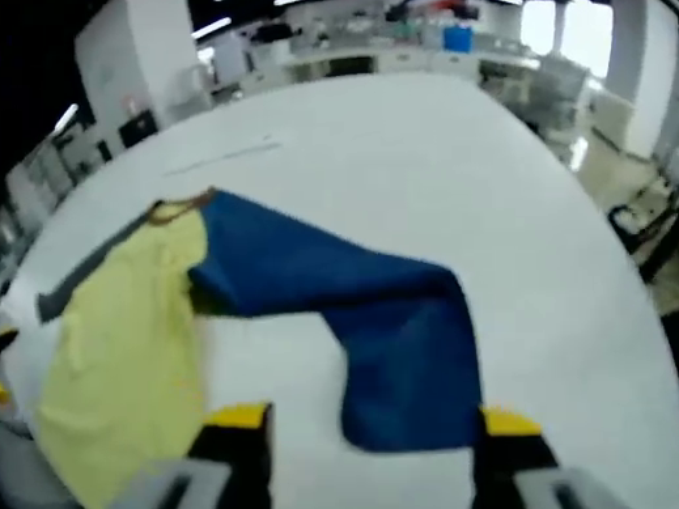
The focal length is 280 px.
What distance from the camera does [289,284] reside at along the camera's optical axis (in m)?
0.217

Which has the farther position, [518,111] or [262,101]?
[518,111]

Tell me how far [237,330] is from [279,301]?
42mm

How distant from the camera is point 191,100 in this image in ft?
7.572

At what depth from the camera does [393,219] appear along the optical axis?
0.846 feet

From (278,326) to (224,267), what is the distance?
3.68 inches

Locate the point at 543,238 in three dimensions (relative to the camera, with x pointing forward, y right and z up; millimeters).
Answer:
(209, 192, 20)

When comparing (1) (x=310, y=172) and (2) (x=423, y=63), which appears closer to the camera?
(1) (x=310, y=172)

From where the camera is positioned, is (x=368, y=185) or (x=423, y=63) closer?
(x=368, y=185)

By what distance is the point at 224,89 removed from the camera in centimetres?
298.6

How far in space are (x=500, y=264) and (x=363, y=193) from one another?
16.4cm

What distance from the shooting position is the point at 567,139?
1.984 metres

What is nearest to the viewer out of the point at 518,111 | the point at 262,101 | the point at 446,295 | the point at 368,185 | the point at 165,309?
the point at 446,295

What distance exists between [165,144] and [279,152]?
65.2 centimetres

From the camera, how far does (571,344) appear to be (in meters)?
0.137

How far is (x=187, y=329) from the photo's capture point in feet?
0.673

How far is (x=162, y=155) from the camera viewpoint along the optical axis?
0.663m

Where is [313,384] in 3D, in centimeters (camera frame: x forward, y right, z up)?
(16.3, -1.8, -8.3)

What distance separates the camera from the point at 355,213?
27.4 cm

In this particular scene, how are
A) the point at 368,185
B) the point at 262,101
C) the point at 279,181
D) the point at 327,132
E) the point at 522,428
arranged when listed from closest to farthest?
the point at 522,428
the point at 368,185
the point at 279,181
the point at 327,132
the point at 262,101

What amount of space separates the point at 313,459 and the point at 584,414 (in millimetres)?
178

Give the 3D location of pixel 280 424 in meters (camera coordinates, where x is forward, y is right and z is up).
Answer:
(0.146, -0.040, -0.105)

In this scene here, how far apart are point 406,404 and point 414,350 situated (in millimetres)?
34
